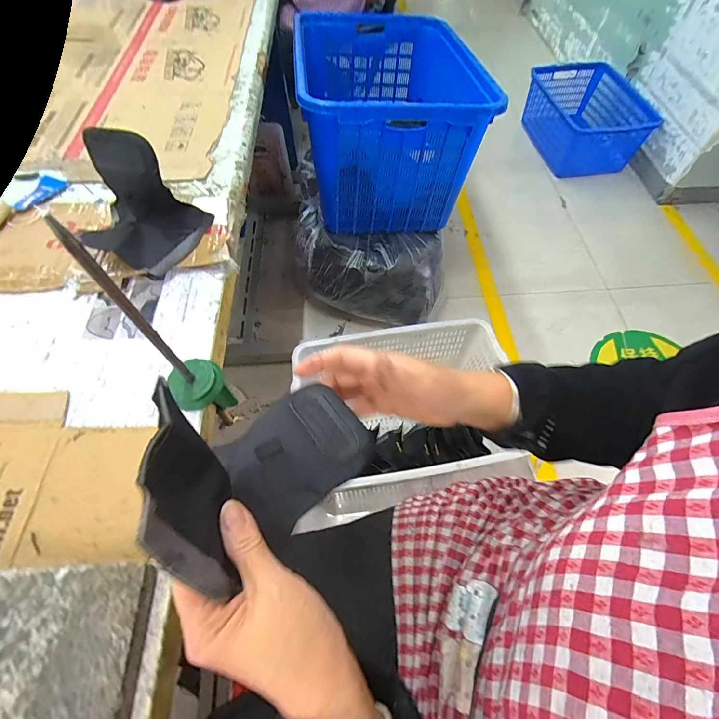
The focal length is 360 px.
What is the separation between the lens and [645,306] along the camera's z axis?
1.426m

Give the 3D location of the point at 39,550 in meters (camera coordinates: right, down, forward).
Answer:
(-0.296, 0.176, 0.337)

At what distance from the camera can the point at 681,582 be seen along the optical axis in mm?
167

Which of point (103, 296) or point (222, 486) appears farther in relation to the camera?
point (103, 296)

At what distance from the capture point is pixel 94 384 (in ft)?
1.390

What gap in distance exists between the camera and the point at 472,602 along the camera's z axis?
1.113ft

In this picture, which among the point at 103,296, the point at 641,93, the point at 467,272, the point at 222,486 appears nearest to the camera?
the point at 222,486

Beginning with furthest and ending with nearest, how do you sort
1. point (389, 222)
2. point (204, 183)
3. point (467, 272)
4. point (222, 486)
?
point (467, 272) > point (389, 222) > point (204, 183) > point (222, 486)

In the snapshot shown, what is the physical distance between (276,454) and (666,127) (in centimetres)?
228.2

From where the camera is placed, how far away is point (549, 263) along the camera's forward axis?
1.512 metres

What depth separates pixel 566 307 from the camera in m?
1.408

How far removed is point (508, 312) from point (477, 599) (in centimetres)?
121.9

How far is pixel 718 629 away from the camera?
0.474 feet

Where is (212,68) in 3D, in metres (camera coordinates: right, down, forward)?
(-0.324, -0.643, 0.806)

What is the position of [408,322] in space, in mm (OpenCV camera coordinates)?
(173, -131, 1293)

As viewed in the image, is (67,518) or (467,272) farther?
(467,272)

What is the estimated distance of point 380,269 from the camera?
1142 millimetres

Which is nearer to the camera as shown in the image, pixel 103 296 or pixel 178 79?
pixel 103 296

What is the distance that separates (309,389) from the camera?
1.053ft

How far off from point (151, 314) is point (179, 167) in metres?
0.315

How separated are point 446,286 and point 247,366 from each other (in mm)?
828

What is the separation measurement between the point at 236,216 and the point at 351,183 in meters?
0.529

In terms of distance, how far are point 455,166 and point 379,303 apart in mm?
456
